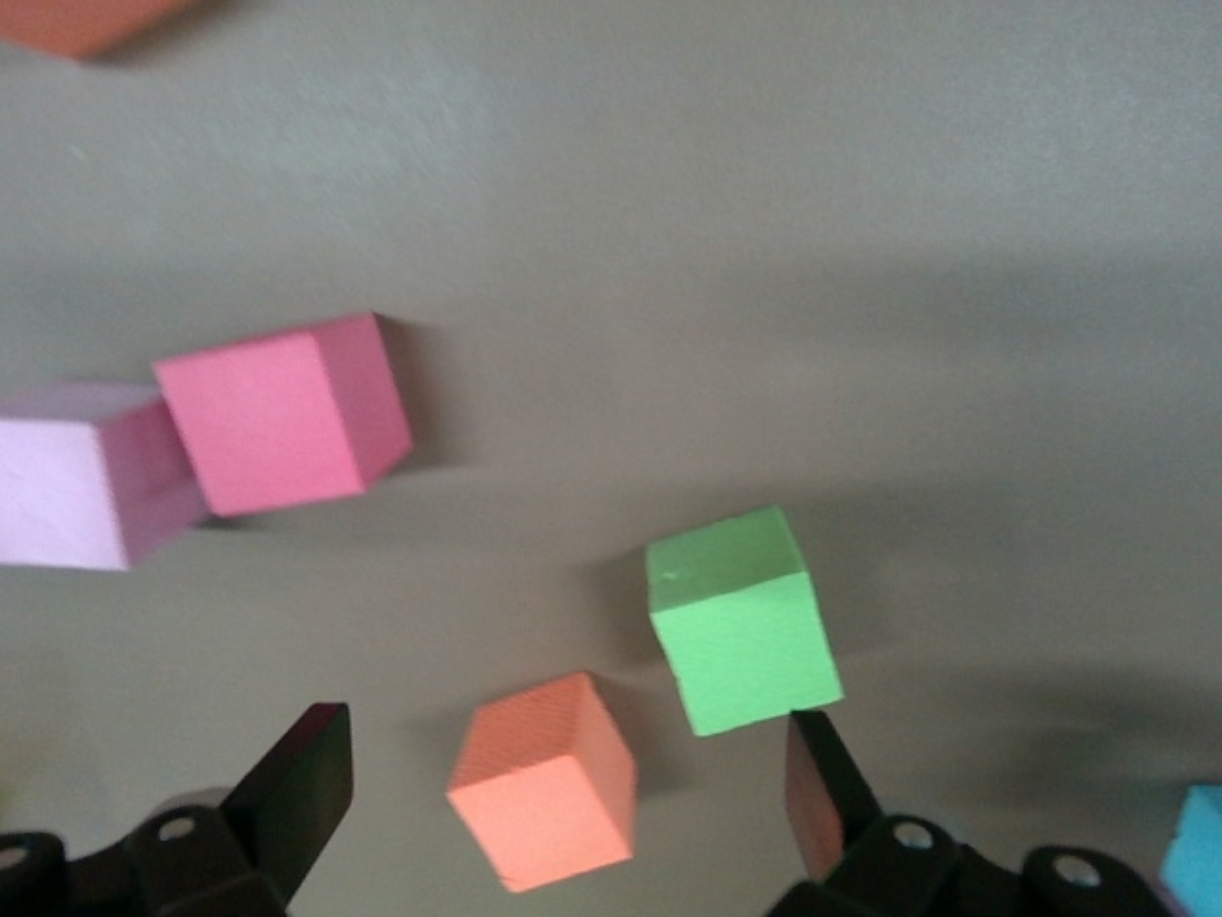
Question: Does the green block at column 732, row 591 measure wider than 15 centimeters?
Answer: Nope

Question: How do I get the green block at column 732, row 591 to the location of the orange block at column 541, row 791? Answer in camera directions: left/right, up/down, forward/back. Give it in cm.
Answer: left: 7.5, down: 9.1, forward: 3.5

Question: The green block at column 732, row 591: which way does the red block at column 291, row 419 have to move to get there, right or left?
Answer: right

